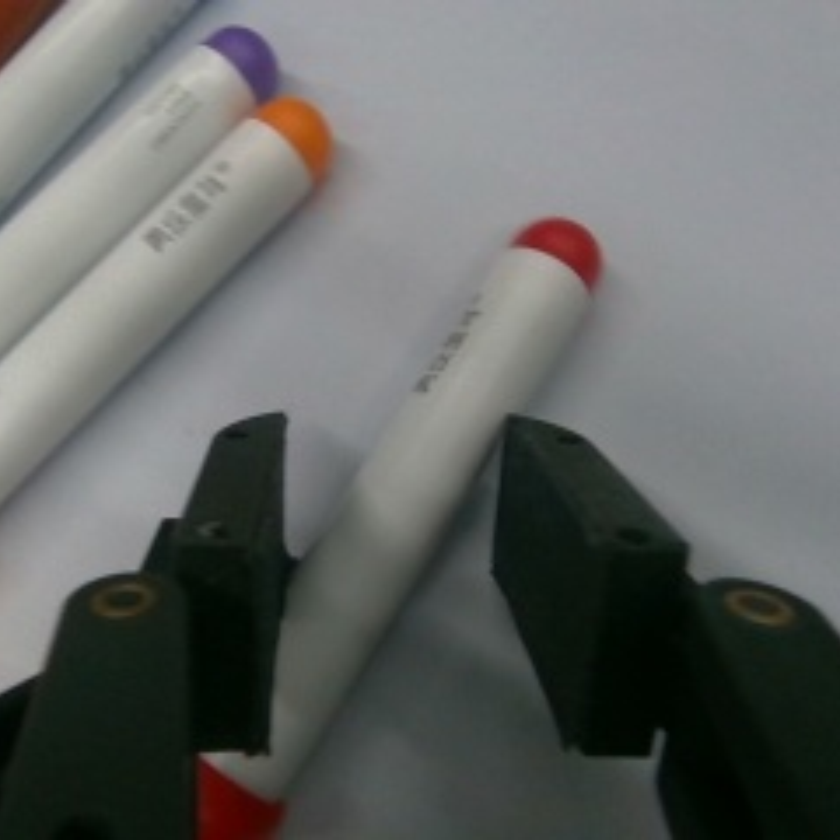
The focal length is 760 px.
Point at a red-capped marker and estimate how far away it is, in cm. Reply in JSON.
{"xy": [491, 365], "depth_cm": 11.5}
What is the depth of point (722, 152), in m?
0.129
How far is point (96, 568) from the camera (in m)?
0.115
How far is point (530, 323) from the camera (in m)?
0.117
